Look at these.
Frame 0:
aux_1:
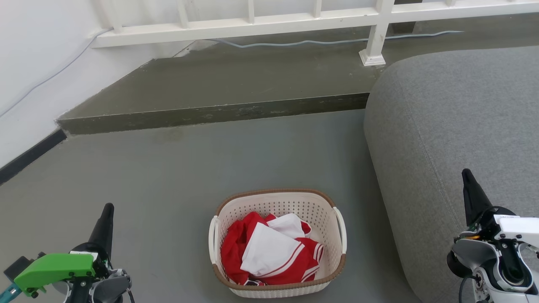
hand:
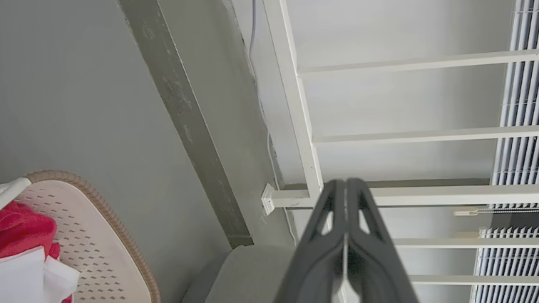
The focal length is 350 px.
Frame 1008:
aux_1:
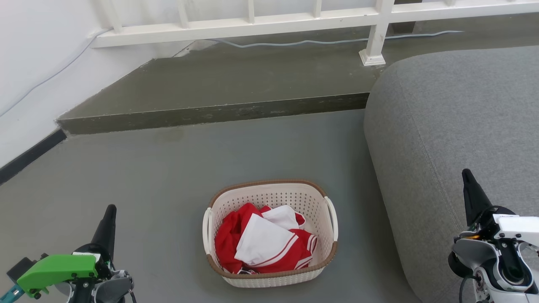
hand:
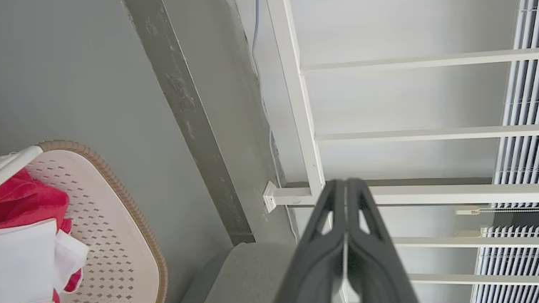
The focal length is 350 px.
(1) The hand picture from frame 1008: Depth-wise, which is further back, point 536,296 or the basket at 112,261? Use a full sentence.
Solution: From the camera's viewpoint, the farther of point 536,296 and the basket at 112,261 is point 536,296.
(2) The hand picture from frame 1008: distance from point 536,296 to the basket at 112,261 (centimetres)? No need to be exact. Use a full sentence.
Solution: The Euclidean distance from point 536,296 to the basket at 112,261 measures 130 centimeters.
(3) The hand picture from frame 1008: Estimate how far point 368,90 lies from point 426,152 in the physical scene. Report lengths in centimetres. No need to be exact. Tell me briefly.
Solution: From point 426,152 to point 368,90 it is 28 centimeters.
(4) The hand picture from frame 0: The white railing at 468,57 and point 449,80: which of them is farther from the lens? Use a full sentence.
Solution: Measured from the camera, the farther of the white railing at 468,57 and point 449,80 is point 449,80.
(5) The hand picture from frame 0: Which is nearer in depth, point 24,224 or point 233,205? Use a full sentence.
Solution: For point 24,224 versus point 233,205, closer to the camera is point 24,224.
